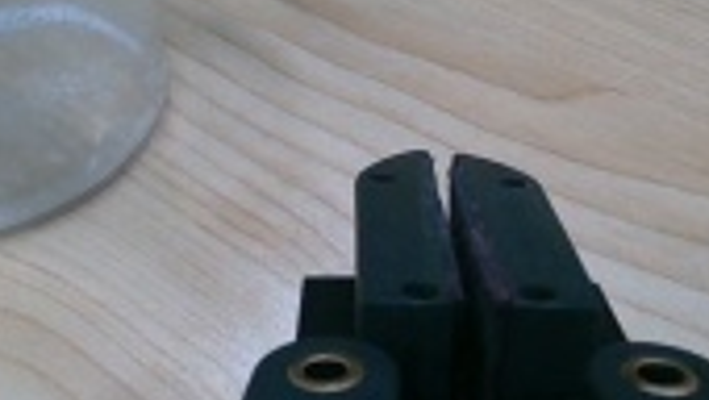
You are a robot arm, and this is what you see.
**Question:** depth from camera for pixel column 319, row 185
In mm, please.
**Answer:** 179

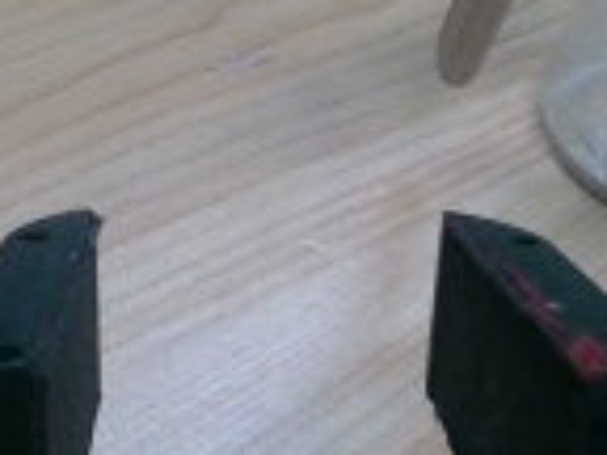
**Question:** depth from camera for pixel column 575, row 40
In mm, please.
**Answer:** 215

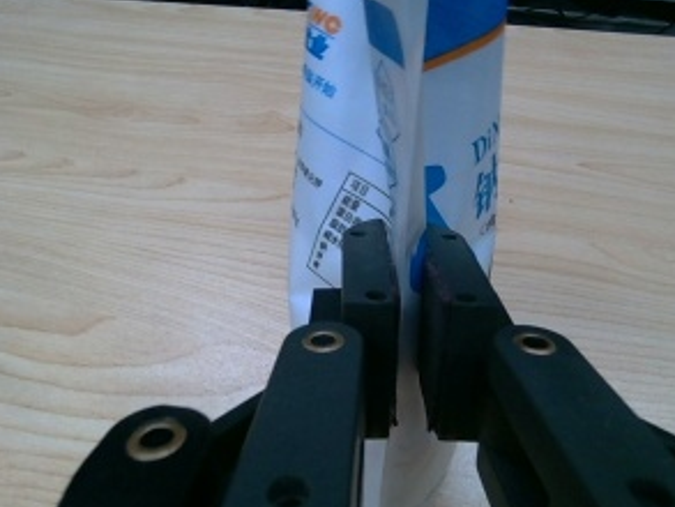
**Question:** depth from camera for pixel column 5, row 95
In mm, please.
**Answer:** 379

